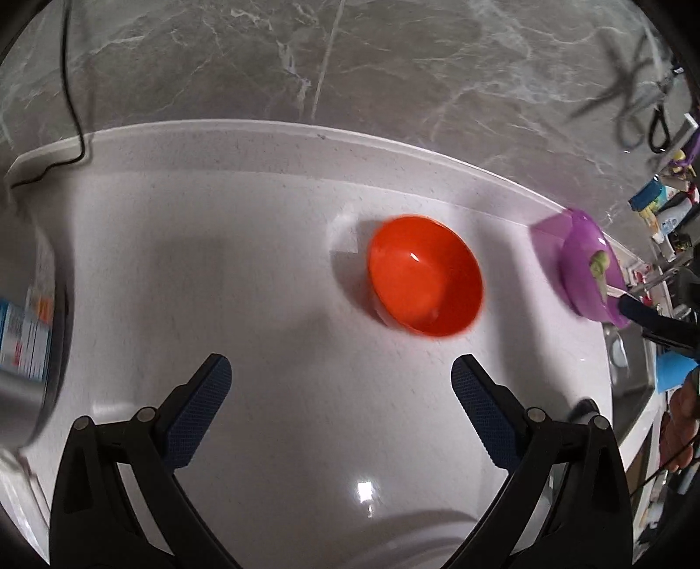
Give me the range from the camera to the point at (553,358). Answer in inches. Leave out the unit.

11.7

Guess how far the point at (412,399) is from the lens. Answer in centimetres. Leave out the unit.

22.1

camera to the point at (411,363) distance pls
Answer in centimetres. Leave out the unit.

23.8

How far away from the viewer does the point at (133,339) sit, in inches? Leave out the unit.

6.8

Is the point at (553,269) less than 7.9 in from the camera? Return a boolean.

False

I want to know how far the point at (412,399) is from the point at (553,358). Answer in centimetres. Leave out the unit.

25.4

